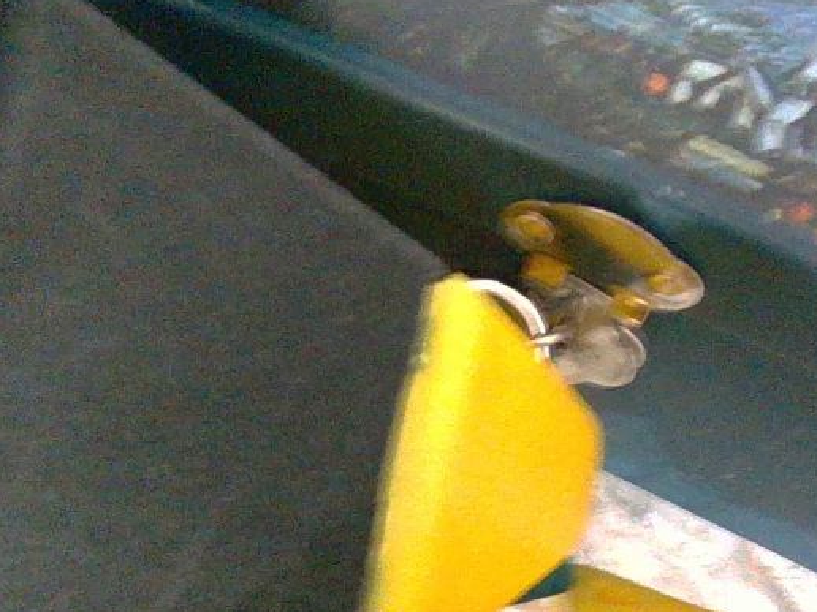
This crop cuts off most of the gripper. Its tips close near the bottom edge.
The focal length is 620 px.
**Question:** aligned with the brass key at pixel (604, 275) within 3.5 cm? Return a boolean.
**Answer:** False

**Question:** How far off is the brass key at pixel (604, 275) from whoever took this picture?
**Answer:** 7.3 cm

